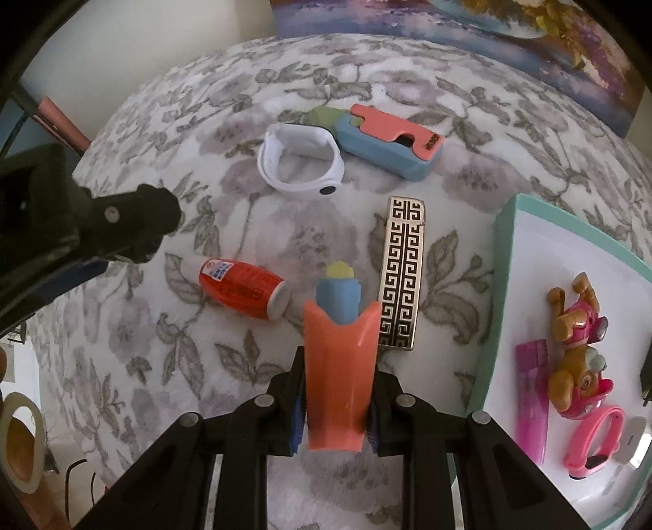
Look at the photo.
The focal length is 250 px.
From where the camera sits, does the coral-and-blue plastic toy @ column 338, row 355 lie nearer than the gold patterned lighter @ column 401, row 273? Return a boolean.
True
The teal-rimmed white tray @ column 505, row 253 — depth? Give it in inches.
4.0 inches.
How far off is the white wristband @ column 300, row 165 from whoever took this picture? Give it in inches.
6.3 inches.
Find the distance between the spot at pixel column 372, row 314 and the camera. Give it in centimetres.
7.6 centimetres.
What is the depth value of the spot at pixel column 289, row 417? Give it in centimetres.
7.2 centimetres.
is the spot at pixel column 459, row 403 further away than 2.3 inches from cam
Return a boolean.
True
